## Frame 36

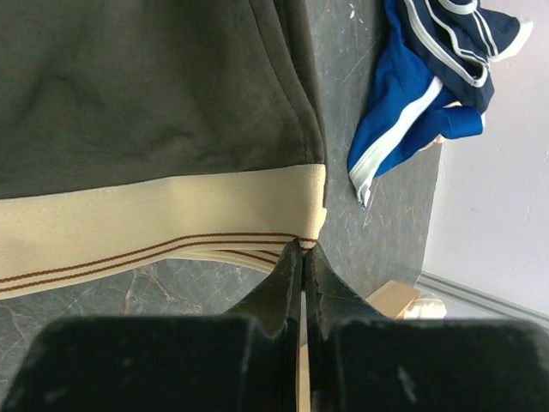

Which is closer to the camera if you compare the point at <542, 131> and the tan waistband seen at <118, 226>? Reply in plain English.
The tan waistband seen at <118, 226>, by the look of it.
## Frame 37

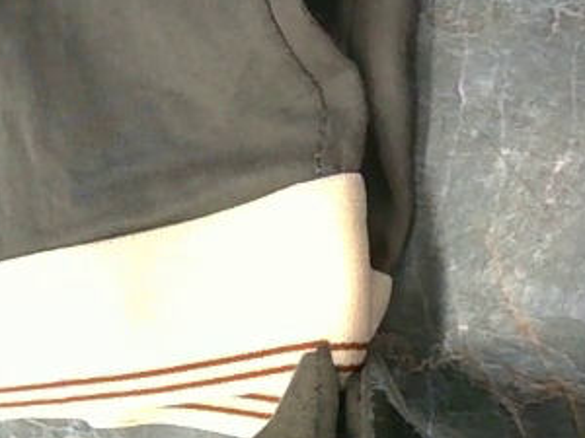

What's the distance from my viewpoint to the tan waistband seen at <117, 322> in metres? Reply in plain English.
That's 0.178m.
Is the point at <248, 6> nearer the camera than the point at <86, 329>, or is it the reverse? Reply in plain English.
That's the point at <248, 6>.
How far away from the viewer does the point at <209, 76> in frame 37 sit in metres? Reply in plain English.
Approximately 0.164m.
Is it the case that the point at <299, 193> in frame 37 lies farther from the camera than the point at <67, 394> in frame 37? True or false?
False.
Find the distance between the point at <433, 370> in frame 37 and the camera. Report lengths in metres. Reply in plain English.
0.144m.
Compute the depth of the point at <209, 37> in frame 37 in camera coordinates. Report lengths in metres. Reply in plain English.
The point at <209, 37> in frame 37 sits about 0.163m away.
